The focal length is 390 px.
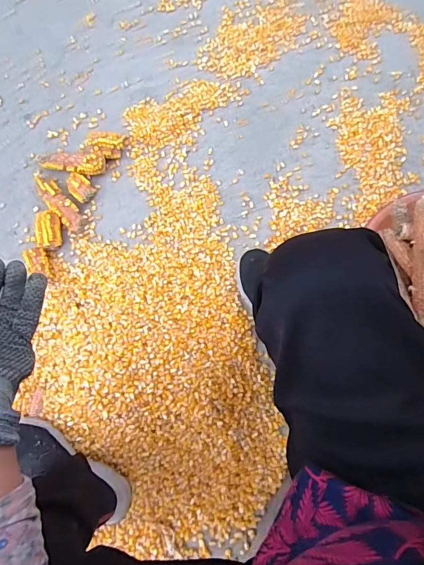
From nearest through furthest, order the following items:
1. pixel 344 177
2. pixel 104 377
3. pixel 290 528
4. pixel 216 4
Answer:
pixel 290 528
pixel 104 377
pixel 344 177
pixel 216 4

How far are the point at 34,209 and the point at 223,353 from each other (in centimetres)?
49.0

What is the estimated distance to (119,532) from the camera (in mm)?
671

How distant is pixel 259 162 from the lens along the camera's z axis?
813mm

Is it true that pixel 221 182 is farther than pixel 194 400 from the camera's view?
Yes

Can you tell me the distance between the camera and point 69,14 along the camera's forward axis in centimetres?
90.1

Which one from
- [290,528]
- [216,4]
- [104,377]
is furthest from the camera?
[216,4]

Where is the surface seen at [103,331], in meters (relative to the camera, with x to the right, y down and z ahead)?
(-0.196, 0.087, 0.700)

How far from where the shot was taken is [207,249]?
0.770m

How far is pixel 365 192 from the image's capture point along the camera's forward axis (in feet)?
2.597

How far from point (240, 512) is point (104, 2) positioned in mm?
1118

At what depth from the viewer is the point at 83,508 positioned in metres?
0.505

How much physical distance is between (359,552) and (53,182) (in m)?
0.781

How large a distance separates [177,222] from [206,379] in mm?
311

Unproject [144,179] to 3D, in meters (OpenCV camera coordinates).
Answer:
(-0.142, -0.214, 0.809)

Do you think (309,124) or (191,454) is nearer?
(191,454)

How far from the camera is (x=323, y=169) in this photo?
31.86 inches

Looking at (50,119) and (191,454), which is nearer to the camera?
(191,454)

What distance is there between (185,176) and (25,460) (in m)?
0.592

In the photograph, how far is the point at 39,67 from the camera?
869mm

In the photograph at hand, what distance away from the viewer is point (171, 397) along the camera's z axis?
684mm

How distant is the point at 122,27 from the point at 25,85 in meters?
0.256

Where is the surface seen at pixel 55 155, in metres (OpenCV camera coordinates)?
(-0.326, -0.265, 0.804)
